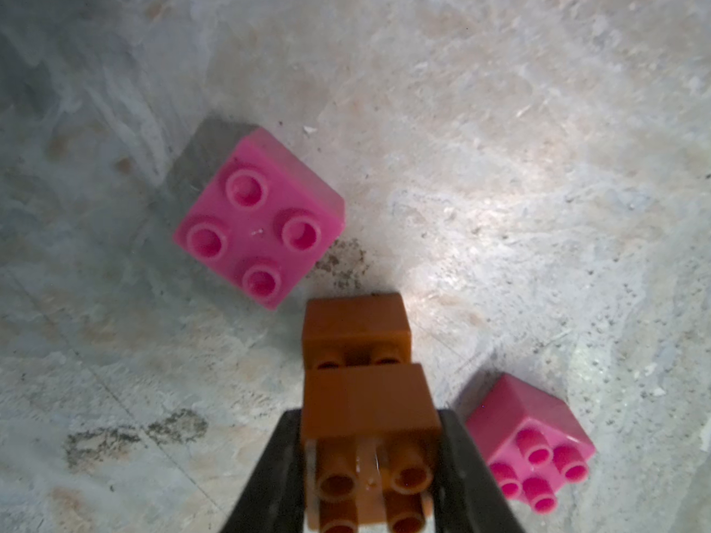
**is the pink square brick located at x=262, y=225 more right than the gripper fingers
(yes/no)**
No

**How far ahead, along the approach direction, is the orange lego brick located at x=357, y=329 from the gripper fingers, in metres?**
Roughly 0.018 metres ahead of the tips.

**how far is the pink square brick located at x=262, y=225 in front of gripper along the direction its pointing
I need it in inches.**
Roughly 0.7 inches.

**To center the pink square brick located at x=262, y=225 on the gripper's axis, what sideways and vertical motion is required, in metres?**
Move the gripper 0.026 metres left and 0.045 metres up.

